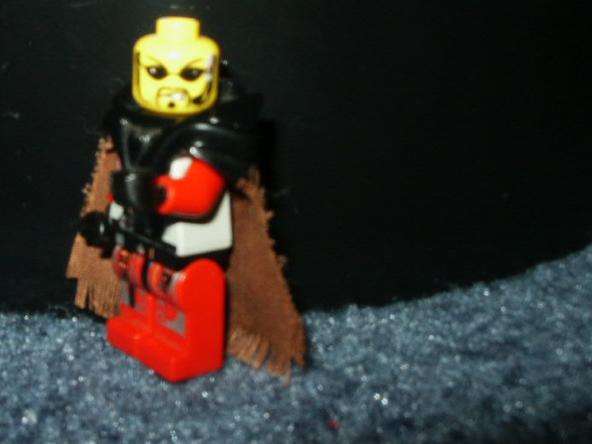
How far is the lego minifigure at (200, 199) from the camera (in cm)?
13.6
